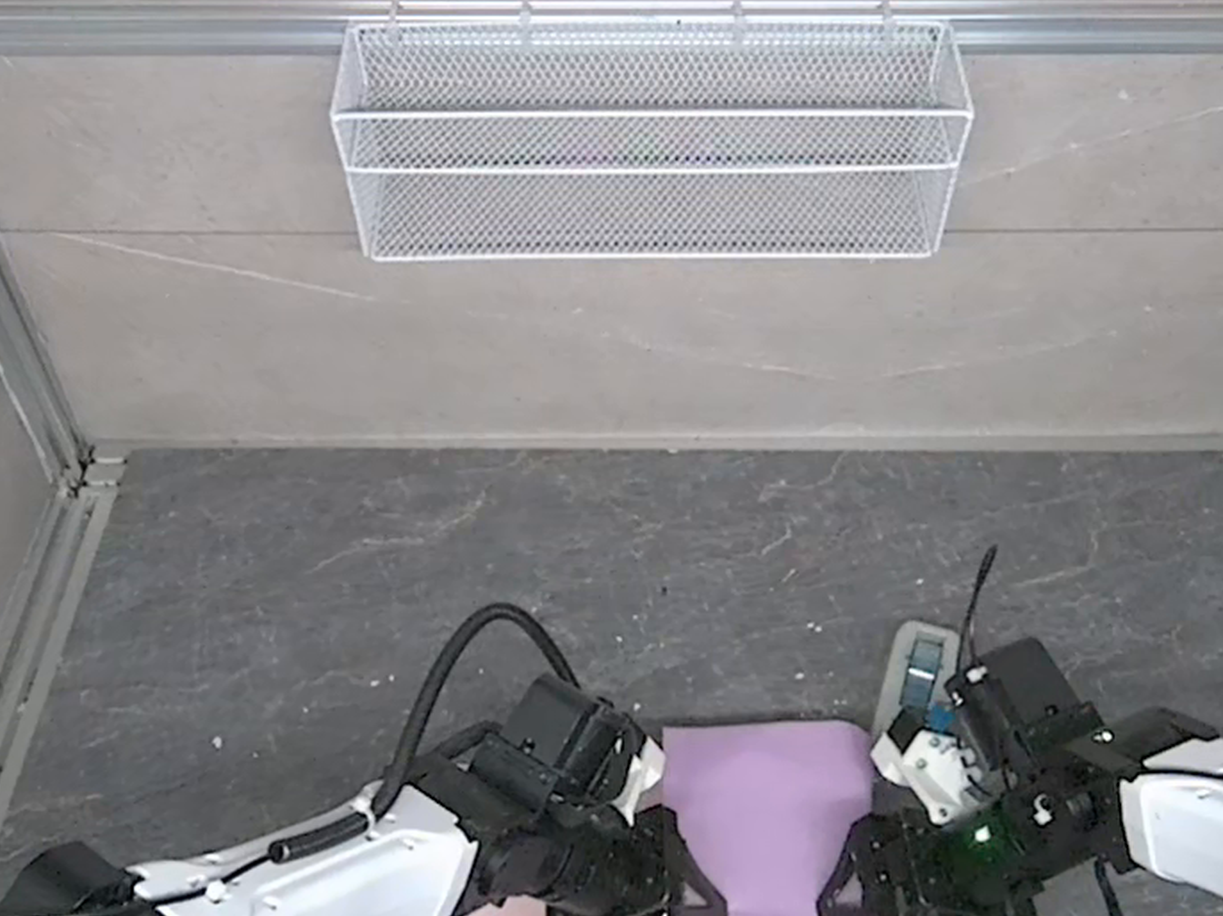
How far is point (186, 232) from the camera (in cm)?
108.5
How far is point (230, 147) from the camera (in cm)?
102.1
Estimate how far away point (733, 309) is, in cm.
115.3
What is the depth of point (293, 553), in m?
1.157
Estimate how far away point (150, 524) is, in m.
1.178
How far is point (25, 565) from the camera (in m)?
1.213
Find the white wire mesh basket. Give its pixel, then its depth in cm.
(446, 163), 95.2 cm
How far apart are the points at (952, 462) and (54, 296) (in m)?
0.824
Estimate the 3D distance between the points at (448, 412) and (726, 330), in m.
0.280
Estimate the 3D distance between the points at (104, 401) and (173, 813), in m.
0.437
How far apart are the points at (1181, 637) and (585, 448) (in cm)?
55.3
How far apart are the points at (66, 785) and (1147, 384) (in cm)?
100.1
